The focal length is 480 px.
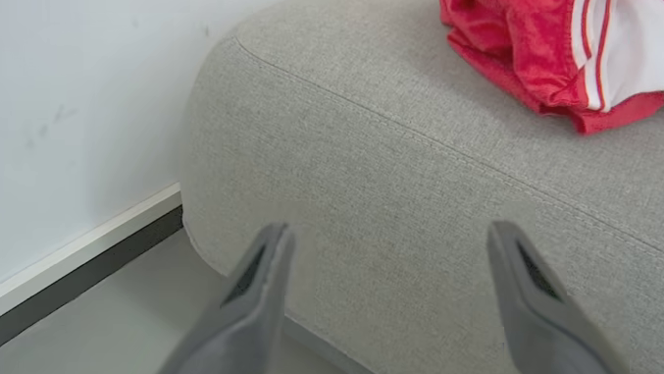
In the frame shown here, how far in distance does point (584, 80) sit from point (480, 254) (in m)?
0.132

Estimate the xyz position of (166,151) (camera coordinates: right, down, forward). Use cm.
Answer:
(-19.8, -4.2, 59.6)

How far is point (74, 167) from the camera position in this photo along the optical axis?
49.7 cm

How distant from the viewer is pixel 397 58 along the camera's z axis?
1.189 ft

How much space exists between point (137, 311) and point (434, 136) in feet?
1.366

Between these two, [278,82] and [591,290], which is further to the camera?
[278,82]

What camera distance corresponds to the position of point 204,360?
0.238 feet

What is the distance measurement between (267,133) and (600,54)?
241 millimetres

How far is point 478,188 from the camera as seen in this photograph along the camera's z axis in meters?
0.306

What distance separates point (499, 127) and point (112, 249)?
468mm

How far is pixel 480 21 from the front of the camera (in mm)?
344

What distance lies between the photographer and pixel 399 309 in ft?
1.161

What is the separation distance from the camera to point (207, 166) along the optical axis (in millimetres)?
424

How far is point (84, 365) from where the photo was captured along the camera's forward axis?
503 mm

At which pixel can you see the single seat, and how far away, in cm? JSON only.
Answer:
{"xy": [535, 217], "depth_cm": 29.1}

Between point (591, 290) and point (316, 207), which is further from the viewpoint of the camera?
point (316, 207)

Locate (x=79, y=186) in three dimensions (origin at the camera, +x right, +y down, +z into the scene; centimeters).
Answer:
(-25.8, -0.1, 51.3)

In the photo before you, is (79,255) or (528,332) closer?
(528,332)
